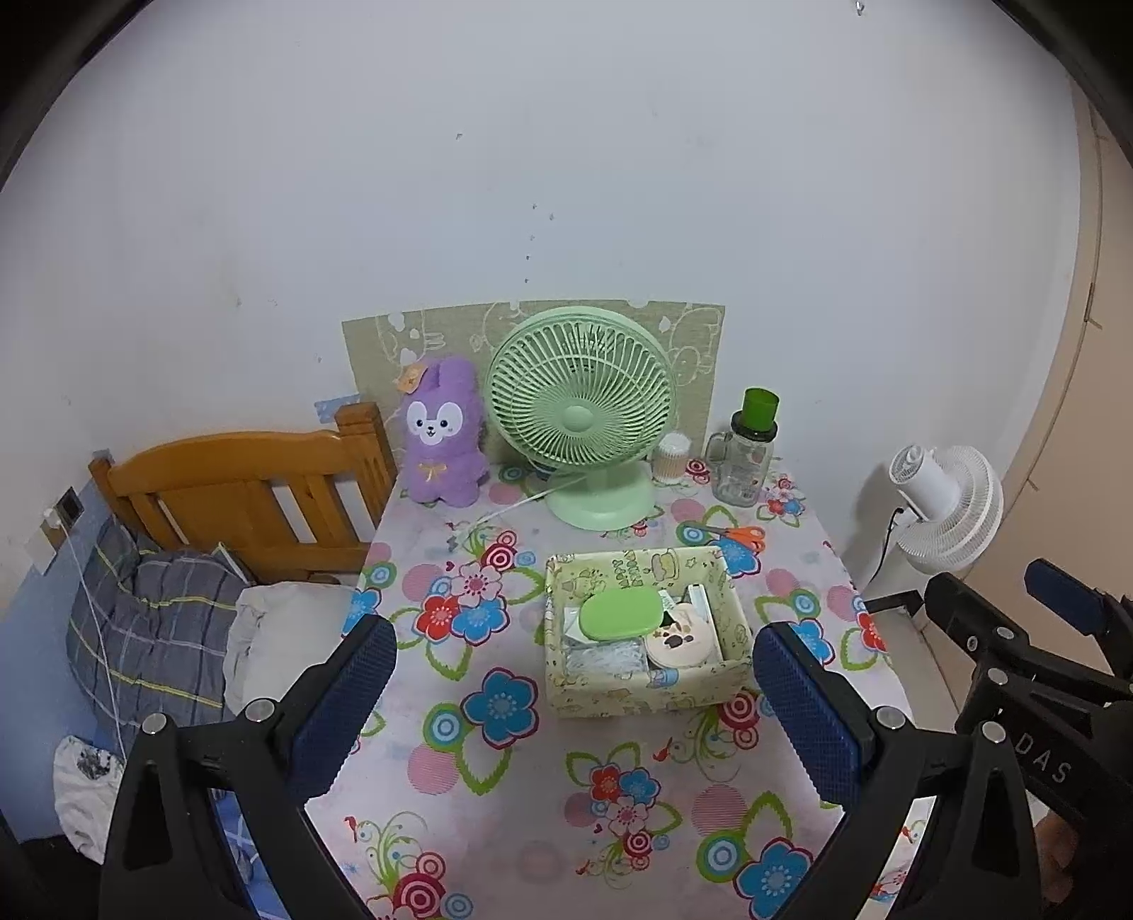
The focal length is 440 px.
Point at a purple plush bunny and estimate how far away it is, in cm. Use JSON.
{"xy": [446, 464], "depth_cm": 63.1}
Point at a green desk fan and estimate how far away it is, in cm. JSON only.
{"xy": [580, 384], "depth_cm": 43.9}
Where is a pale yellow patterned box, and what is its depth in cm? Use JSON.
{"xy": [580, 576], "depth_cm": 48.2}
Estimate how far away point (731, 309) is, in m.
0.607
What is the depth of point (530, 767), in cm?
37.5
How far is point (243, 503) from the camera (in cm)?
73.9
